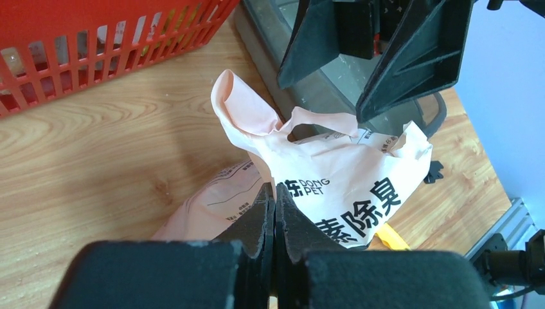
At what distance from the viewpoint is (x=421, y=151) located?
21.4 cm

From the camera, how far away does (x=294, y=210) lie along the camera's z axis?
4.29 inches

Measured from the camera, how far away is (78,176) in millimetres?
264

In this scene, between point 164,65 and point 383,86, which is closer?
point 383,86

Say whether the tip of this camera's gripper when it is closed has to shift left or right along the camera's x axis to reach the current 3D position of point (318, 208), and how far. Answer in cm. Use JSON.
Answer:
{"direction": "right", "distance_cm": 2.7}

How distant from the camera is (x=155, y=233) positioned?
27.4 cm

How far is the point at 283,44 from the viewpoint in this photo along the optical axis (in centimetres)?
34.7

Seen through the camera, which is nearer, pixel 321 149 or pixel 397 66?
pixel 397 66

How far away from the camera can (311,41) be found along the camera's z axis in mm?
246

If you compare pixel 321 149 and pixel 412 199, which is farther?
pixel 412 199

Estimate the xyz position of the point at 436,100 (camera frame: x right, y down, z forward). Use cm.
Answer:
(25.3, -9.1, 43.9)

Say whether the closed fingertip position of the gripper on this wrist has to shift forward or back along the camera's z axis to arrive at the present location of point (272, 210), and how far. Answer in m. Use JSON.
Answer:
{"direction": "back", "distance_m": 0.040}

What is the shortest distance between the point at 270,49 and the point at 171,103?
14.0cm

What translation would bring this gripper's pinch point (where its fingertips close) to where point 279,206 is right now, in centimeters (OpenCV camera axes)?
(0.2, 0.3, -3.7)

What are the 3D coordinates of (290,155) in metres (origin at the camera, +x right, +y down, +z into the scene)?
(0.009, -0.001, 0.192)

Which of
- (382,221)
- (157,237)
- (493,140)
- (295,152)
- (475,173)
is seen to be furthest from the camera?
(493,140)

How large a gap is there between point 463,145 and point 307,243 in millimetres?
745

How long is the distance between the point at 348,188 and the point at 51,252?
256 millimetres

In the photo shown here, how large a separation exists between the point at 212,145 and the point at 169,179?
67 mm

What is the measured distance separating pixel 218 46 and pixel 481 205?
2.144 ft

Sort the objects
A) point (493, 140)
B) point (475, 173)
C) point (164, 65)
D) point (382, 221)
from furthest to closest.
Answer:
1. point (493, 140)
2. point (475, 173)
3. point (164, 65)
4. point (382, 221)

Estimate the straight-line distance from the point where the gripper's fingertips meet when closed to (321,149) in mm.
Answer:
74

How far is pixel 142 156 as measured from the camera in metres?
0.30

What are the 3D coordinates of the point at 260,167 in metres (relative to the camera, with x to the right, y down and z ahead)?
(-0.010, 0.006, 0.163)

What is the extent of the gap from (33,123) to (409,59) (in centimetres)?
32.8

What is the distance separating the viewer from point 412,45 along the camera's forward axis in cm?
17.7

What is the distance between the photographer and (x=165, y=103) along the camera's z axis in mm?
330
